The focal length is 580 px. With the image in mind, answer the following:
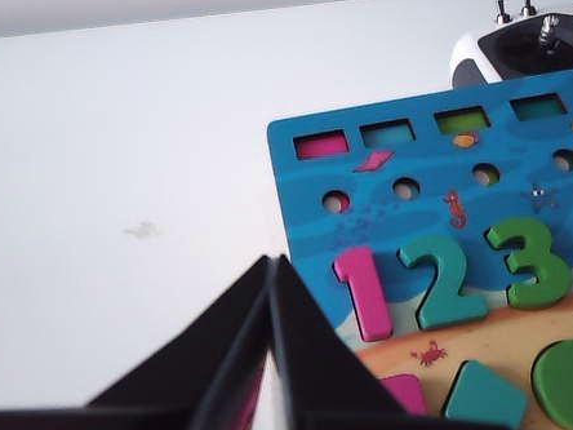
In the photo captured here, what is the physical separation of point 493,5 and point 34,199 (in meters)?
0.41

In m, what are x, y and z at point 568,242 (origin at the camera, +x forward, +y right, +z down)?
(0.250, 0.121, 0.012)

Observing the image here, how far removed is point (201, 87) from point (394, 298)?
0.26 m

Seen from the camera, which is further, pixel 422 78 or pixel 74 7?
pixel 74 7

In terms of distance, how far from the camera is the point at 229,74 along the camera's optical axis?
44.5cm

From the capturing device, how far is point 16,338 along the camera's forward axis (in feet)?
0.94

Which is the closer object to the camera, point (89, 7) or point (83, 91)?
point (83, 91)

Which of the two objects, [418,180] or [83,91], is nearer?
[418,180]

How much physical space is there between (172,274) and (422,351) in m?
0.14

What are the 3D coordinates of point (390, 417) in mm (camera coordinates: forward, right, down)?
(63, 11, 22)

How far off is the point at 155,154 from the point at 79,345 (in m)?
0.14

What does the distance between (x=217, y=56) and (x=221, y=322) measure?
391 millimetres

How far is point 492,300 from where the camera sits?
23.9 centimetres

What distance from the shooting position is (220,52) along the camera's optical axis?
0.47 m

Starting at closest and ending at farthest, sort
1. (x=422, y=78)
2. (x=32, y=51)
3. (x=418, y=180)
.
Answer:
1. (x=418, y=180)
2. (x=422, y=78)
3. (x=32, y=51)

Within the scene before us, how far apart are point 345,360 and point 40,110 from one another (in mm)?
388

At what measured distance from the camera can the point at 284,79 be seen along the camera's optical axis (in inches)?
17.18

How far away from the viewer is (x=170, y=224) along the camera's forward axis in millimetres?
328

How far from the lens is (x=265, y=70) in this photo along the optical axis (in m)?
0.45

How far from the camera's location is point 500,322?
0.23 m

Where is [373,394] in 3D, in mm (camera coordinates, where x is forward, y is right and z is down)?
(84, 12, 26)

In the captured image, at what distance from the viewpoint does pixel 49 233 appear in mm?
331

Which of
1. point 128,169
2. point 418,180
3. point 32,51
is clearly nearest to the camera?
point 418,180
